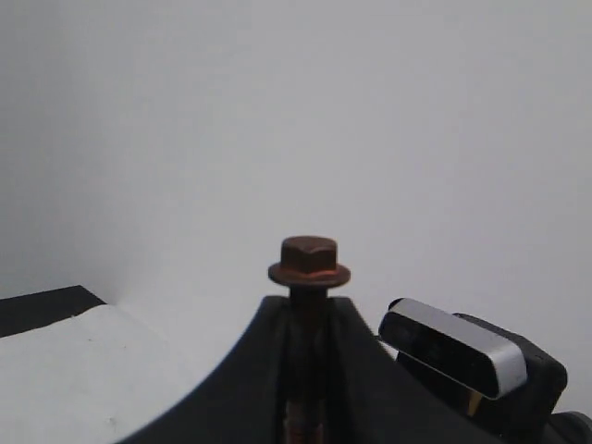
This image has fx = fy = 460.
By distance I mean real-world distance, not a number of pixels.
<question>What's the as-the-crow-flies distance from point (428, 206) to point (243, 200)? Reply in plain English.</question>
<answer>About 10.1 inches apart.</answer>
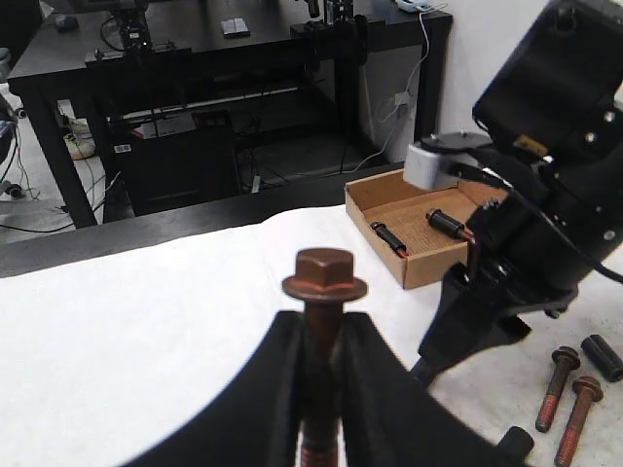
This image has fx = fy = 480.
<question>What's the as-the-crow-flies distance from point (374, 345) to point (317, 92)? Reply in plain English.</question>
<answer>About 107.1 inches apart.</answer>
